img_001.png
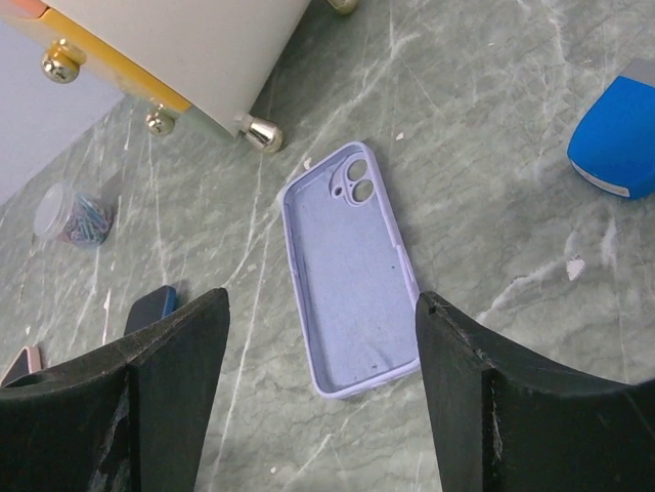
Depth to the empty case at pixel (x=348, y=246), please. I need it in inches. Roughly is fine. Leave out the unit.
11
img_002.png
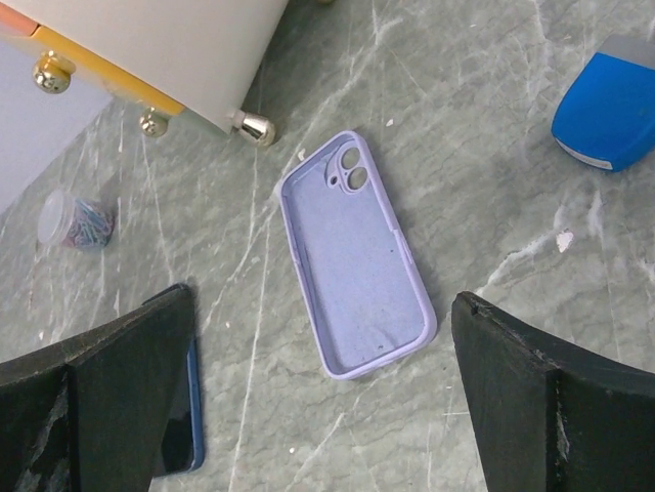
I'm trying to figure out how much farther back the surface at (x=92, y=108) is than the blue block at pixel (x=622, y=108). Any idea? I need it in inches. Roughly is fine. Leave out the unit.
16
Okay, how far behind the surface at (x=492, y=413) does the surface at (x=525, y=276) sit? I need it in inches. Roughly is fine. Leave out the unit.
4
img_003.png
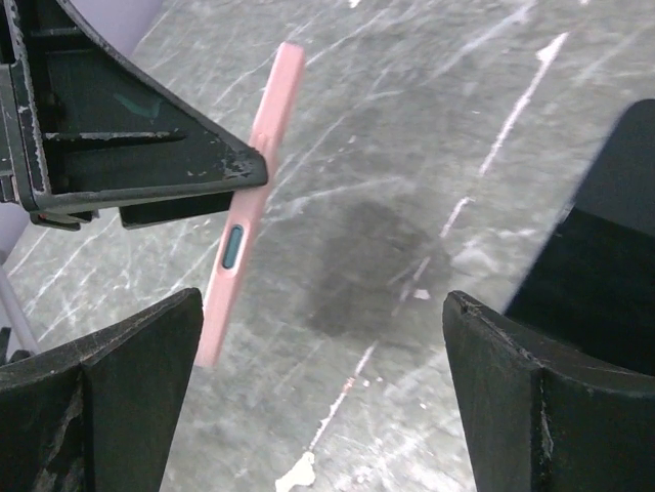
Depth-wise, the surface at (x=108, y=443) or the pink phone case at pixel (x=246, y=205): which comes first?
surface at (x=108, y=443)
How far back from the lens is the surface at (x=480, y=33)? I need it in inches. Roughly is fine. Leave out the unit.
11
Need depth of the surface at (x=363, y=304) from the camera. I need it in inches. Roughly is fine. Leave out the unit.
11
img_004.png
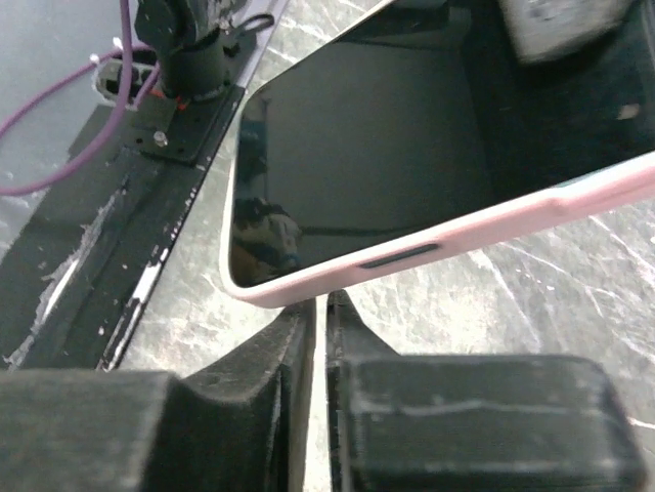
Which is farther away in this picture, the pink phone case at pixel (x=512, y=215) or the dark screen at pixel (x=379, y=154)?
dark screen
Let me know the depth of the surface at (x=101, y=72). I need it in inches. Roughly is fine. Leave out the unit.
18
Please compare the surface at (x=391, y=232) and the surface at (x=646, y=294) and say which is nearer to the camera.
surface at (x=391, y=232)
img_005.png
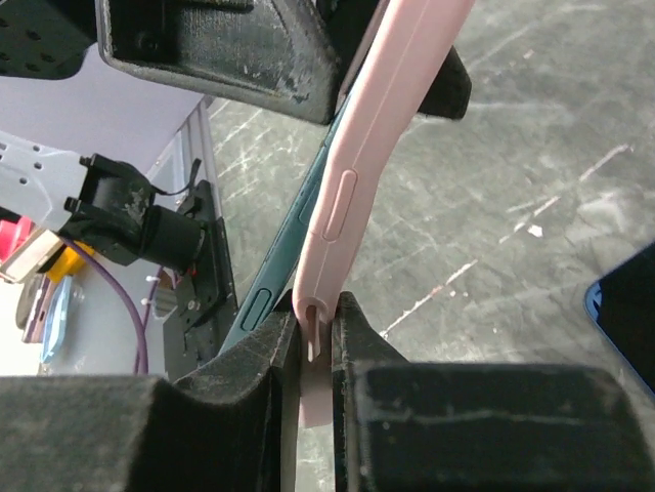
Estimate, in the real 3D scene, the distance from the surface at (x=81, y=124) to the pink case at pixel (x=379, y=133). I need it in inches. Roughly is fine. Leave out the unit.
28
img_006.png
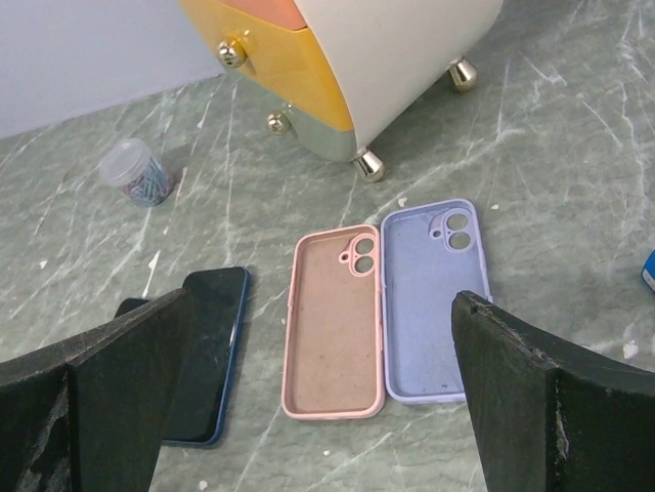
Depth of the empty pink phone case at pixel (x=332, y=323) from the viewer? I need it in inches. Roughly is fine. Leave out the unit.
14
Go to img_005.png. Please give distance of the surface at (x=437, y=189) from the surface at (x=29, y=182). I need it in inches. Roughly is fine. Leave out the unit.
14
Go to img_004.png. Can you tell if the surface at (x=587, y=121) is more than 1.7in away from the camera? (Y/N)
Y
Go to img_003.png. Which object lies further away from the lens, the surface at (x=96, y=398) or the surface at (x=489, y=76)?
surface at (x=489, y=76)
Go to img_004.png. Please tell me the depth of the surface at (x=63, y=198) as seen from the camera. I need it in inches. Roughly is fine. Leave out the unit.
15
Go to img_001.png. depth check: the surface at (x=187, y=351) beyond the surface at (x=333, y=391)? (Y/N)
N
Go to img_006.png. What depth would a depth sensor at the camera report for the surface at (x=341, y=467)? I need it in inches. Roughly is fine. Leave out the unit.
11
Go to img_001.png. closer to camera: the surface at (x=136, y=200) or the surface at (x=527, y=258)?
surface at (x=527, y=258)
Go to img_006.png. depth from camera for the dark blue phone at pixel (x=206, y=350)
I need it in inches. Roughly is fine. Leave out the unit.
15
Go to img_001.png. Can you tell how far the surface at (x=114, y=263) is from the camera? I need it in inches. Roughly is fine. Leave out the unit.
18
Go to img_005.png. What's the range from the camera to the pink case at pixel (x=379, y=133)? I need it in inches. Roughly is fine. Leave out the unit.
3
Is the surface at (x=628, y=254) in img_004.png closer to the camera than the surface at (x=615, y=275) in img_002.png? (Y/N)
N
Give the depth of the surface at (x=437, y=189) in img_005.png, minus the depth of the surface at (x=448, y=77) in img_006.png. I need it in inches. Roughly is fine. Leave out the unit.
-5
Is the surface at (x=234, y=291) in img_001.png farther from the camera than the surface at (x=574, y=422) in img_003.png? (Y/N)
Y
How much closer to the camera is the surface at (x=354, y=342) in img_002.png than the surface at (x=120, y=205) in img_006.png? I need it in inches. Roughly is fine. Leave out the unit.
11
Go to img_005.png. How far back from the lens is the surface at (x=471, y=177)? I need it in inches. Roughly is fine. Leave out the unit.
11
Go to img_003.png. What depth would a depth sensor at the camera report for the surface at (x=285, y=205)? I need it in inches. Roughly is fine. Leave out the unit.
13
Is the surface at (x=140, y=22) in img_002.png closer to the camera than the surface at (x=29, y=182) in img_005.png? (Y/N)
Y
